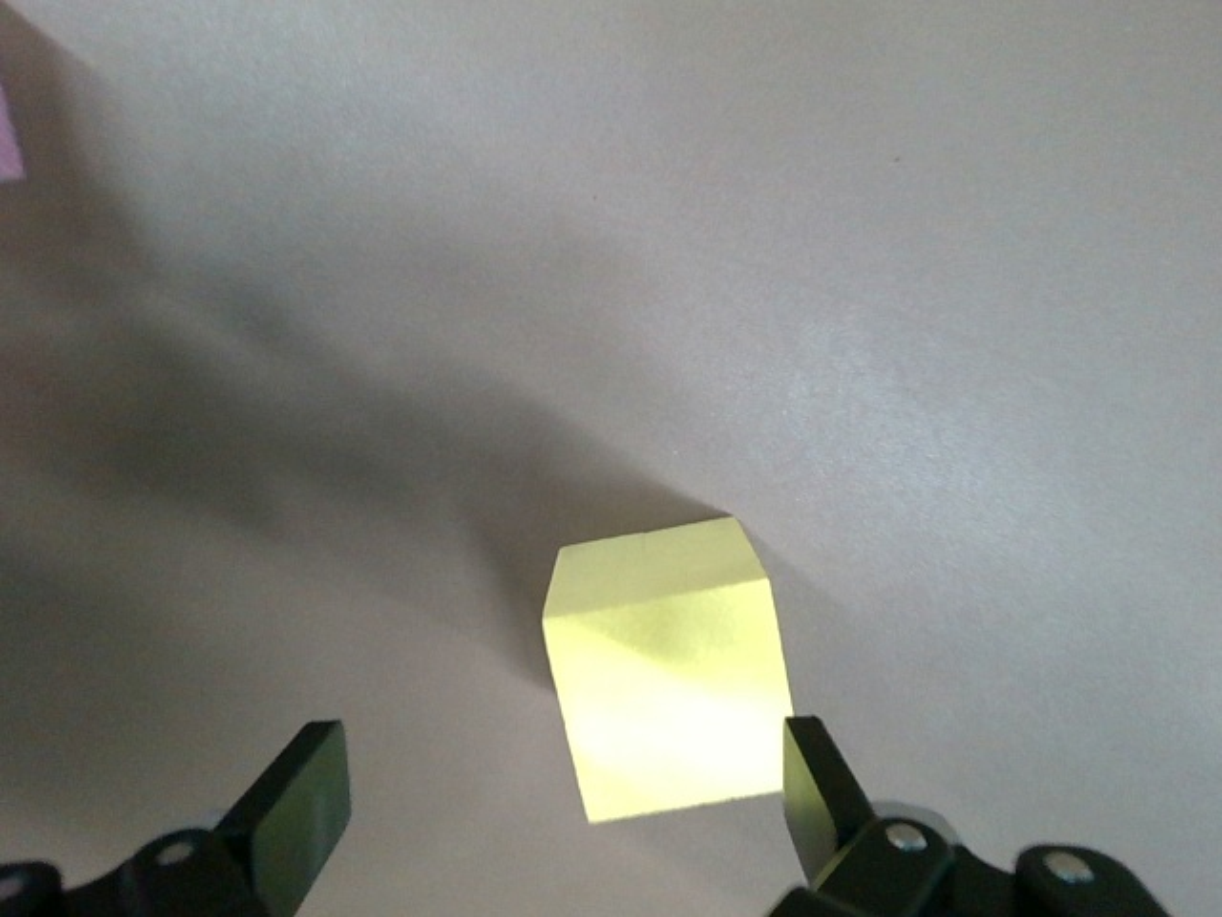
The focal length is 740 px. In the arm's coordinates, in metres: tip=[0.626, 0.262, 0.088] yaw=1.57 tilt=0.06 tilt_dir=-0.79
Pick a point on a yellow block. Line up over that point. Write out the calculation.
Yellow block: pixel (667, 688)
Spot straight below the gripper: (577, 670)
Gap right in the image ≈ 0.023 m
Gap up in the image ≈ -0.005 m
Image right, in the arm's axes = (cos(yaw), sin(yaw)) = (cos(1.57), sin(1.57)) = (0.001, 1.000)
Image up, in the arm's axes = (-sin(yaw), cos(yaw)) = (-1.000, 0.001)
Move = gap right × image right + gap up × image up = 0.023 × (0.001, 1.000) + (-0.005) × (-1.000, 0.001) = (0.005, 0.023) m
Goal = tip + move = (0.626, 0.262) + (0.005, 0.023) = (0.631, 0.285) m
Distance to move = √(0.005² + 0.023²) = 0.024 m
Lined up to begin with (within 0.02 m)? 0.024 ≥ 0.02, so no
